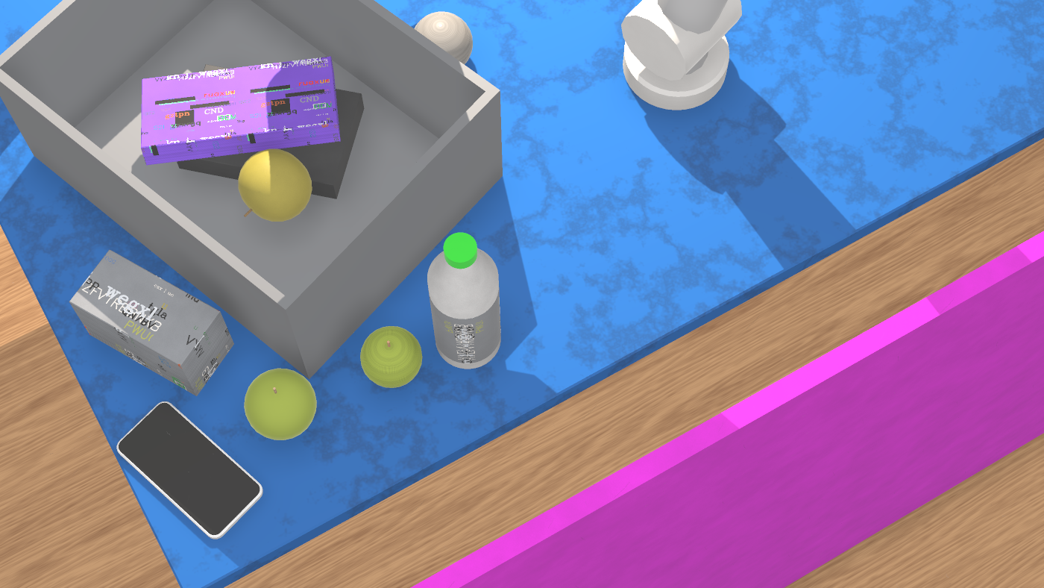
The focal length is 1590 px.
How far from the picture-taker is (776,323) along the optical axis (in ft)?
8.061

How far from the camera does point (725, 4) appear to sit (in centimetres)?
160.0

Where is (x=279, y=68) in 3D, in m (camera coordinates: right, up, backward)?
(-0.251, 0.233, -1.647)

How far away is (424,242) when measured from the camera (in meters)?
1.618

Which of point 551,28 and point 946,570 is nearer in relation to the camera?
point 551,28

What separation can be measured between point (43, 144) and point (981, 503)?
4.723 ft

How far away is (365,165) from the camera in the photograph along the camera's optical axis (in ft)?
5.536

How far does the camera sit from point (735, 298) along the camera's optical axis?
1.627 meters

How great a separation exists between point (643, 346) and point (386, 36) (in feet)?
1.324

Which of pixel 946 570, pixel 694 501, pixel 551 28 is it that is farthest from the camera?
pixel 946 570

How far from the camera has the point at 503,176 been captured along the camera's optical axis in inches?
66.33

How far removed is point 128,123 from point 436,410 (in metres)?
0.470

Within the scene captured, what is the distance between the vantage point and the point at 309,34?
1733 millimetres

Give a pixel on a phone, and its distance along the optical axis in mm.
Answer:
(190,469), 1542 mm

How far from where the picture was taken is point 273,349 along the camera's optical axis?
1601 millimetres

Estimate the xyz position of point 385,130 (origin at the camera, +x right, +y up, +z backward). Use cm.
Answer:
(-14.6, 17.5, -170.5)

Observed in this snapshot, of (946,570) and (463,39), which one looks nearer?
(463,39)

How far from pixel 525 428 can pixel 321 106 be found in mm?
895
